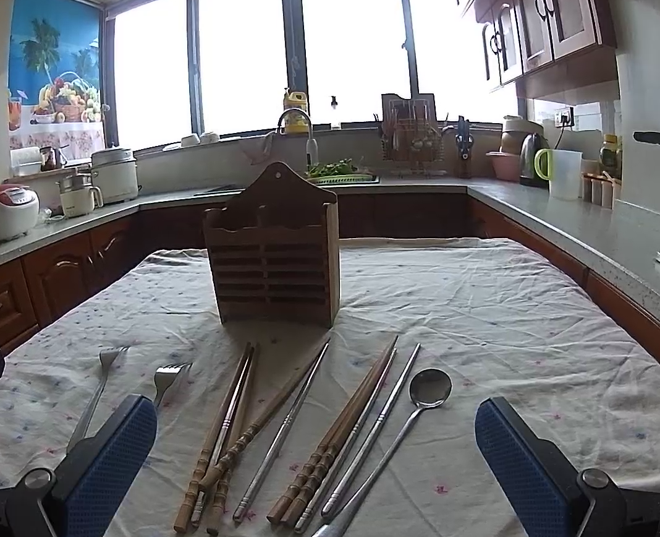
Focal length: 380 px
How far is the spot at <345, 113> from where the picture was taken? 204.5 cm
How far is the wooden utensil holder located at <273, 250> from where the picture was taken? 41.7 cm
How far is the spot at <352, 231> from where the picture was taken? 150.5 cm
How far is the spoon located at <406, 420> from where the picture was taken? 26.9 cm
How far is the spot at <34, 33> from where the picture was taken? 134.2 cm
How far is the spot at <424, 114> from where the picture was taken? 166.6 cm
